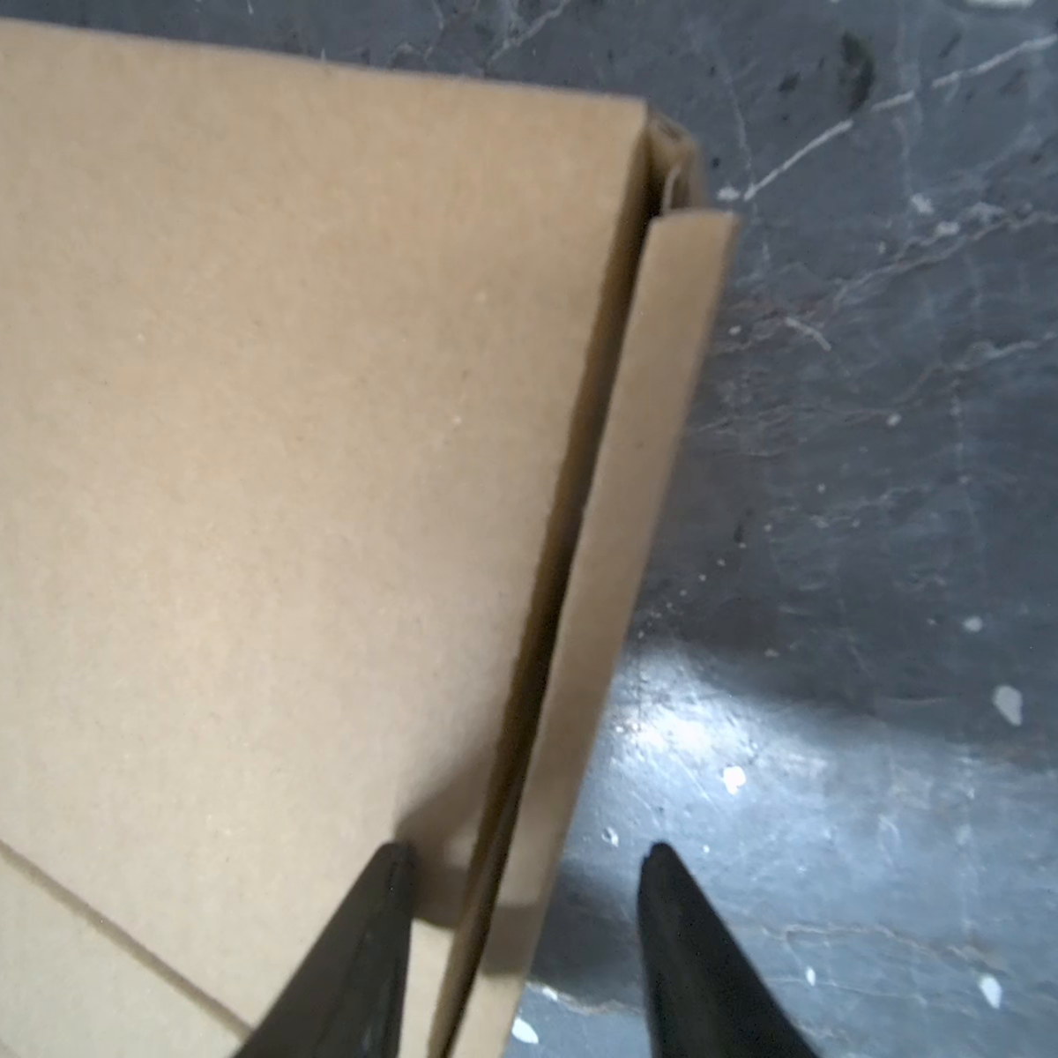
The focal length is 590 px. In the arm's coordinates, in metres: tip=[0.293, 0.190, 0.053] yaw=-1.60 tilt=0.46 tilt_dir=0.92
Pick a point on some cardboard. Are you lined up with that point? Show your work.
Cardboard: at (208, 354)
Where the gripper would land: (520, 869)
Offset right in the picture ≈ -0.047 m
Offset up in the picture ≈ 0.075 m
Picture right, in the arm's axes = (cos(yaw), sin(yaw)) = (cos(-1.60), sin(-1.60)) = (-0.029, -1.000)
Picture up, in the arm's axes = (-sin(yaw), cos(yaw)) = (1.000, -0.029)
Move = offset right * picture right + offset up * picture up = -0.047 * (-0.029, -1.000) + 0.075 * (1.000, -0.029) = (0.076, 0.045) m
New position = tip + move = (0.293, 0.190) + (0.076, 0.045) = (0.369, 0.235) m
Distance to move = sqrt(0.076^2 + 0.045^2) = 0.088 m
Lined up (within 0.02 m)? 0.088 >= 0.02, so no
